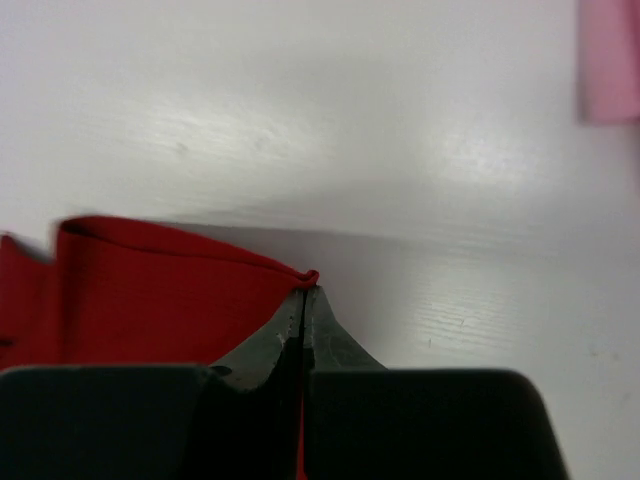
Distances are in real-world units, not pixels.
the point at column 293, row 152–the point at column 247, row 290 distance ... 8 centimetres.
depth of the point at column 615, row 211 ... 18 centimetres.
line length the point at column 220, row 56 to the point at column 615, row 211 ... 20 centimetres.
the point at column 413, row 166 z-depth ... 19 centimetres.
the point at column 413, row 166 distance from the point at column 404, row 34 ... 6 centimetres.
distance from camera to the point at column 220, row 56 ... 19 centimetres.
